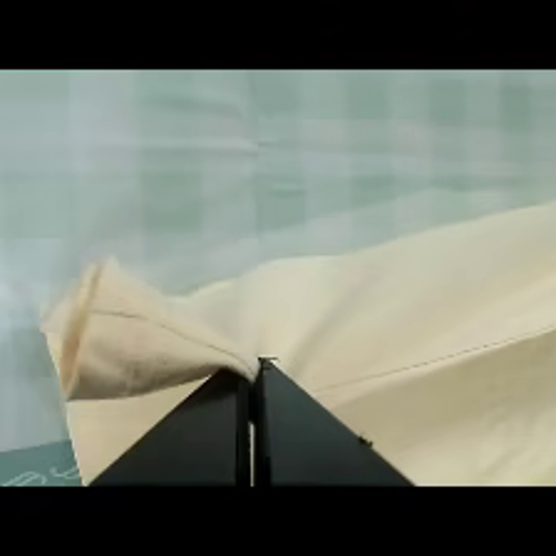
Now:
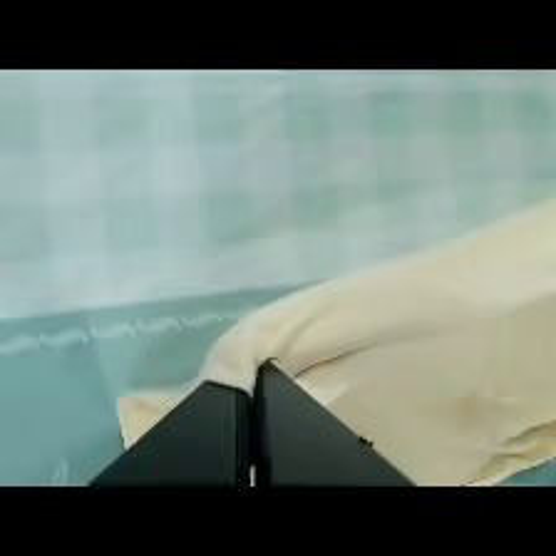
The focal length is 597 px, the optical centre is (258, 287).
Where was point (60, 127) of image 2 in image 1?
out of view
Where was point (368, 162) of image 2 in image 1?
[341, 253]
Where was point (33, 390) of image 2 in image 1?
out of view
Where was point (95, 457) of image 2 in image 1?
out of view
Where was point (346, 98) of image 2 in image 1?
[320, 175]
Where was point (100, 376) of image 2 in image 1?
out of view
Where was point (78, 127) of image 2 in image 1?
out of view
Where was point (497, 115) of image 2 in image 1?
[478, 200]
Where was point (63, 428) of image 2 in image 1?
out of view
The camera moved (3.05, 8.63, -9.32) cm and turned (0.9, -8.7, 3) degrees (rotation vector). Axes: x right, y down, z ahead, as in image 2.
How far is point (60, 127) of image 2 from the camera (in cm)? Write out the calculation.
In image 1: out of view, so can't triangulate
Depth ≈ 44.6 cm
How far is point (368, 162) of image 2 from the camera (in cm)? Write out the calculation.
In image 1: (341, 253)
Lens distortion: small
Without the rotation = (341, 253) rotated by (-0.9, 8.7, -3) degrees = (434, 255)
Shift in y = 255 - 162 = 93 px
Pixels from centre = 255 - 287 = -32 px
Depth = (focal length · move down - pixels from centre · move ahead) / shift = (597 · 8.63 - (-32) · (-9.32)) / 93 = (5152.11 - 298.24) / 93 = 4853.87 / 93 = 52.2 cm
